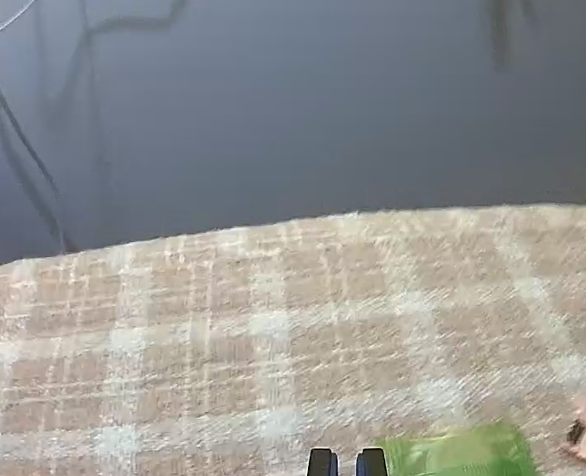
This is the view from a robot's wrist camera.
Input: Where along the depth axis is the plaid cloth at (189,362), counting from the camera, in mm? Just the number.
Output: 159
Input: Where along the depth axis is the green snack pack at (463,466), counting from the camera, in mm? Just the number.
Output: 123
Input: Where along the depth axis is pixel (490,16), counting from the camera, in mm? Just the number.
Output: 557
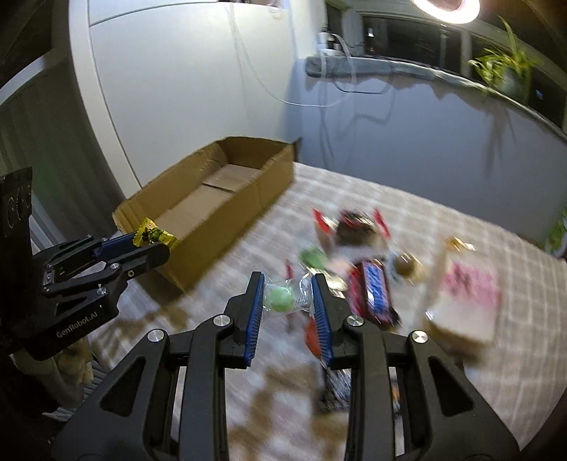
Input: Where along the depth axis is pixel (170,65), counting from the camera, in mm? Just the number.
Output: 306
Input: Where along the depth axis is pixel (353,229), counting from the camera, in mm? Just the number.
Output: 239
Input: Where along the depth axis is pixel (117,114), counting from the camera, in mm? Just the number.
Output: 265
